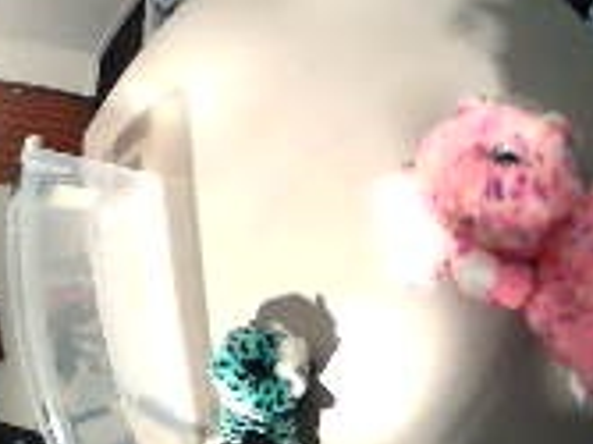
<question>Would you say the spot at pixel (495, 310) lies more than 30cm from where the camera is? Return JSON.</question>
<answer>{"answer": false}</answer>
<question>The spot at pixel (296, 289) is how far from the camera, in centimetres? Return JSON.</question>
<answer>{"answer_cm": 22.8}</answer>
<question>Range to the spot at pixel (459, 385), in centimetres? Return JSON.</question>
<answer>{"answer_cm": 15.0}</answer>
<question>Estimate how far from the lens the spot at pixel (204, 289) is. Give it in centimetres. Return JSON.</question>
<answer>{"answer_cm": 29.0}</answer>
